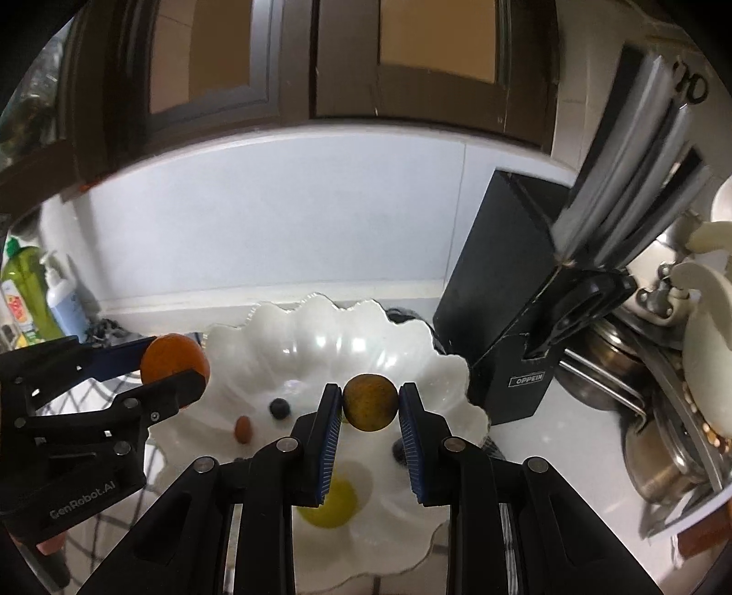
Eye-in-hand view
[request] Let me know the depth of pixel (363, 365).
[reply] 0.305 m
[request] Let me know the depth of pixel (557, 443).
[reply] 0.239 m
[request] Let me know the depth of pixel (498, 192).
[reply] 0.188 m
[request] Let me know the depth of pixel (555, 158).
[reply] 0.316 m
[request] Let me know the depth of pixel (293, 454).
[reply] 0.069 m
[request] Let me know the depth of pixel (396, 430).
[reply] 0.250 m
